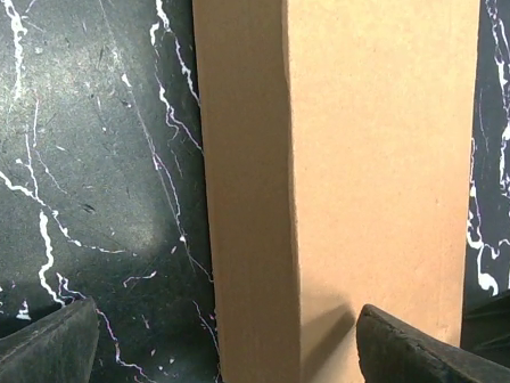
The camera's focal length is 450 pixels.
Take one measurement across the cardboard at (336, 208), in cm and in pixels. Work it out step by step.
Physical size ≈ 10.3 cm
Edge pixels: (208, 208), (467, 208)
Size in pixels = 467 - 208 = 259 px
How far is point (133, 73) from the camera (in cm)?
15.1
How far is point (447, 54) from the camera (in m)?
0.157
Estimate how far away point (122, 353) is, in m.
0.163
